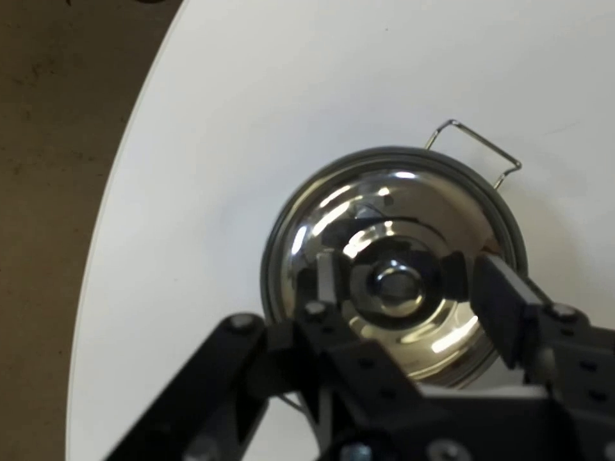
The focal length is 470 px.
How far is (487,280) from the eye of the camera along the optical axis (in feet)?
0.509

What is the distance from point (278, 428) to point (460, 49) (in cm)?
19.6

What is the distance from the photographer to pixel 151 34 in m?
0.942

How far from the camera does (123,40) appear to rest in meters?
0.946

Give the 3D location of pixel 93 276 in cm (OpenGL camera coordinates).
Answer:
(-10.2, -2.2, -22.7)

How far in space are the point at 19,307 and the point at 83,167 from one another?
1.077 ft

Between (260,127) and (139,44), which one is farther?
(139,44)

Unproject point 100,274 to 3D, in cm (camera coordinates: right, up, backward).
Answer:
(-9.9, -2.1, -22.7)

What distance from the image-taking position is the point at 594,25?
20.5 centimetres

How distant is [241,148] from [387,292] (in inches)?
3.88

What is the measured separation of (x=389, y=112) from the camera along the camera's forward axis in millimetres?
213

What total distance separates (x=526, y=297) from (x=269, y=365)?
0.251ft

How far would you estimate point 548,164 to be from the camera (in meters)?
0.211

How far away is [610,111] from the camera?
207 millimetres

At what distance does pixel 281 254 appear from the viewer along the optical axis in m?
0.180

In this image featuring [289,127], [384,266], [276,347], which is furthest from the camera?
[289,127]

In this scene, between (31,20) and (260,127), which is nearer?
(260,127)

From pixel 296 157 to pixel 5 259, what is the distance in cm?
99.9

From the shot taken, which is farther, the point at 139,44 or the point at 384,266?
the point at 139,44

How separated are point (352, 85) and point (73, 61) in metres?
0.930

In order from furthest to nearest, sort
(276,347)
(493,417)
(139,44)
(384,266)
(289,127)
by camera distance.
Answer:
(139,44) > (289,127) > (384,266) > (276,347) > (493,417)

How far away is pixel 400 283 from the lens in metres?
0.167

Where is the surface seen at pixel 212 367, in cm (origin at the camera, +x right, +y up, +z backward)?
(-2.0, -2.9, -10.1)
